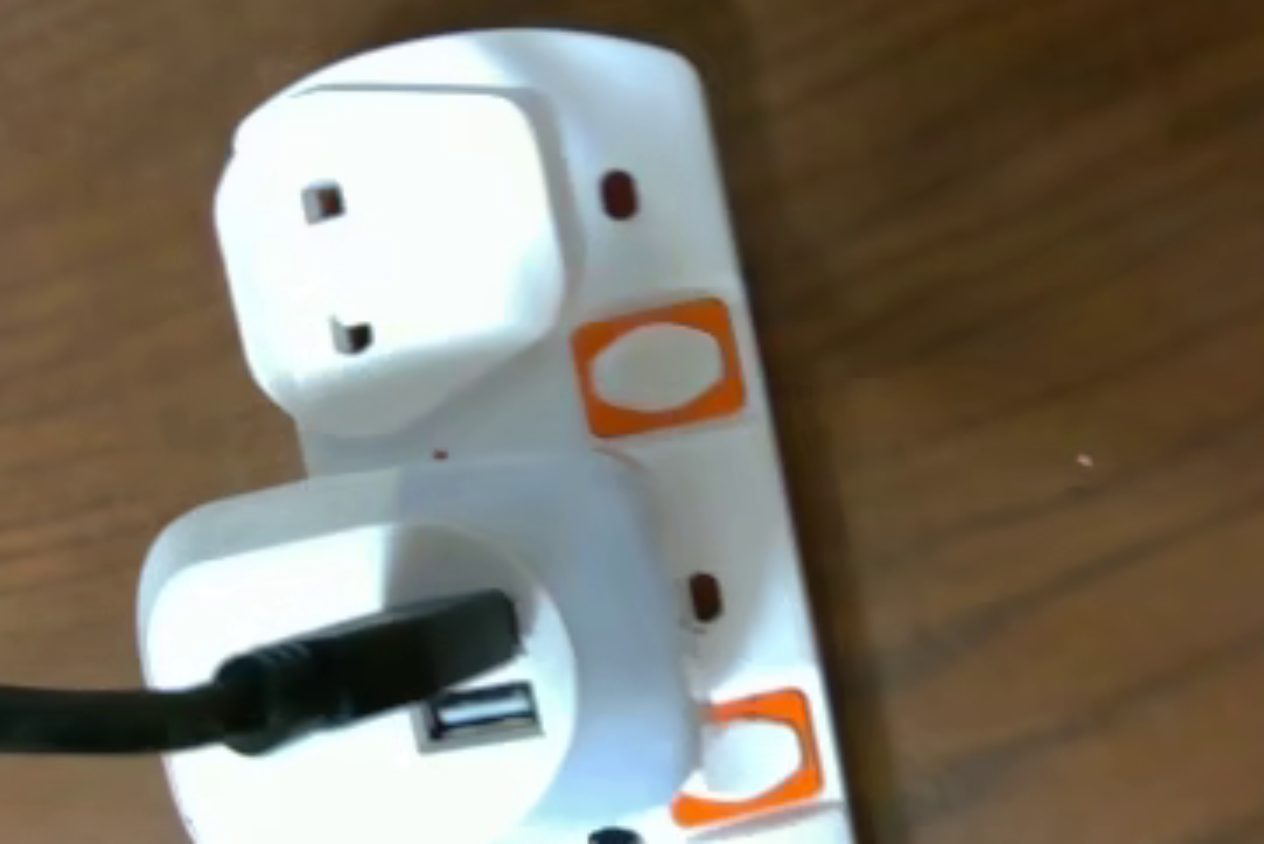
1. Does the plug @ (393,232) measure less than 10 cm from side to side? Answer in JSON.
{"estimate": true}
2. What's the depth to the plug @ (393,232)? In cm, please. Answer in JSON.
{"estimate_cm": 15}
